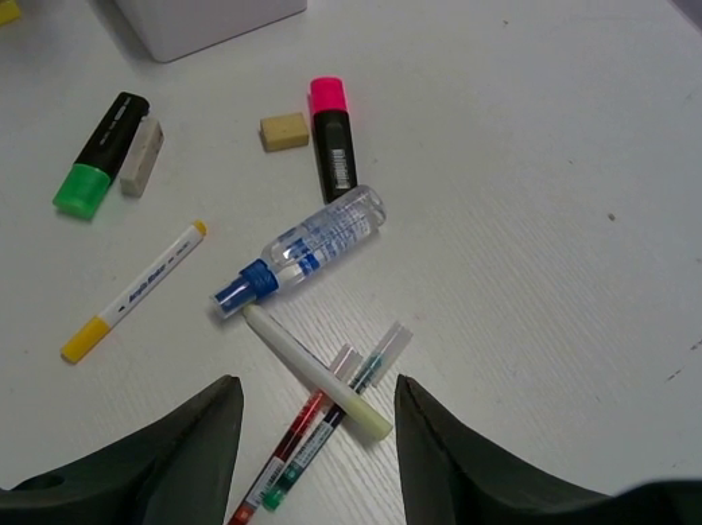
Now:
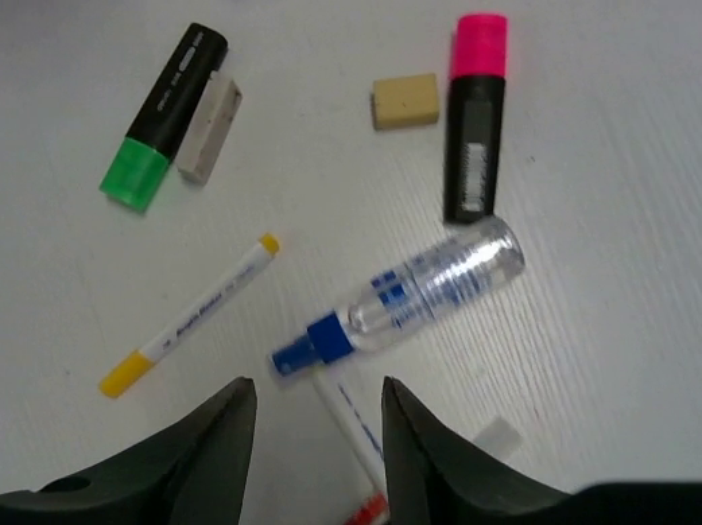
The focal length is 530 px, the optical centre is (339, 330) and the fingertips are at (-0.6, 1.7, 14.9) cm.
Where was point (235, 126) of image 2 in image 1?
[160, 157]
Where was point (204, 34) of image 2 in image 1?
[131, 98]
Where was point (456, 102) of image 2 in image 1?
[319, 127]
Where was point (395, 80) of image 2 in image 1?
[275, 117]
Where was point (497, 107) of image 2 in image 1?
[346, 128]
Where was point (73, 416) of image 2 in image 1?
[34, 387]
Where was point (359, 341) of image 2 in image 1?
[281, 278]
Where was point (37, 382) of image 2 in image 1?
out of view
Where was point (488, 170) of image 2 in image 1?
[348, 163]
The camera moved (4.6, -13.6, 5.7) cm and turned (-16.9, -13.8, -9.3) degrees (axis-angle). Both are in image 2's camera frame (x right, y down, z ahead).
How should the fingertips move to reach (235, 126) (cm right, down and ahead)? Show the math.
In image 1: (160, 157)
Lens distortion: small
With the camera's turn undone = (160, 157) rotated by (16.9, 13.8, 9.3) degrees = (324, -47)
Disparity in y = -47 - 126 = -173 px
Pixels from centre = -47 - 330 = -377 px
Depth = (focal length * move down - pixels from centre * move ahead) / disparity = (530 * (-13.6) - (-377) * 5.7) / (-173) = (-7208 - (-2148.9)) / (-173) = -5059.1 / (-173) = 29.2 cm
Right of the camera = (x - centre x) * depth / focal length = (235 - 339) * 29.2 / 530 = -5.7 cm
Down from the camera = (y - centre y) * depth / focal length = (126 - 330) * 29.2 / 530 = -11.2 cm
From the fingertips = (right, down, depth) - fingertips = (-5.7, -11.2, 29.2) - (-0.6, 1.7, 14.9) = (-5.1, -12.9, 14.3) cm
Between the fingers? no
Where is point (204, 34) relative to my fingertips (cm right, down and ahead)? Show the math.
In image 1: (131, 98)
Lens distortion: small
With the camera's turn undone = (131, 98) rotated by (16.9, 13.8, 9.3) degrees = (300, -127)
Disparity in y = -127 - 34 = -161 px
Pixels from centre = -127 - 330 = -457 px
Depth = (focal length * move down - pixels from centre * move ahead) / disparity = (530 * (-13.6) - (-457) * 5.7) / (-161) = (-7208 - (-2604.9)) / (-161) = -4603.1 / (-161) = 28.6 cm
Right of the camera ≈ -7.4 cm
Down from the camera ≈ -16.2 cm
From the fingertips = (right, down, depth) - fingertips = (-7.4, -16.2, 28.6) - (-0.6, 1.7, 14.9) = (-6.8, -17.9, 13.7) cm
Between the fingers? no
